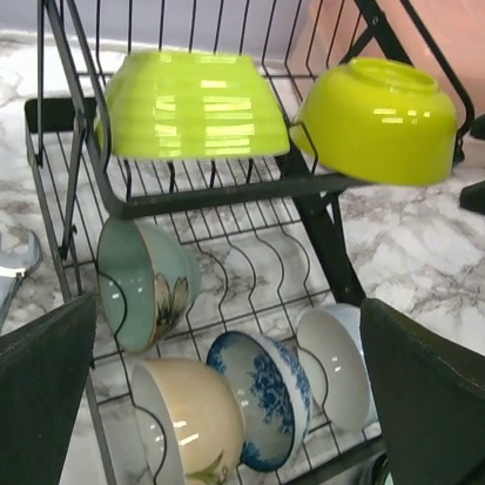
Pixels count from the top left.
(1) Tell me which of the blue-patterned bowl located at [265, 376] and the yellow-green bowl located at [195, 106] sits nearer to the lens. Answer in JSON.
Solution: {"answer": "yellow-green bowl"}
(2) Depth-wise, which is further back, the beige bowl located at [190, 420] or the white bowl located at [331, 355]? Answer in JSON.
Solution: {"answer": "white bowl"}
